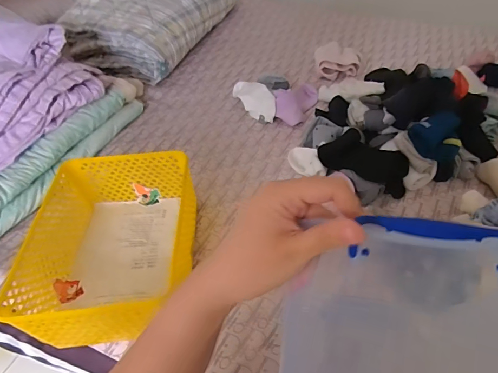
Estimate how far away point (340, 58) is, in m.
0.88
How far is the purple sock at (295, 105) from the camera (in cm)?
80.0
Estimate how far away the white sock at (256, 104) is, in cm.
81.0
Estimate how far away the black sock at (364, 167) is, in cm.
65.2
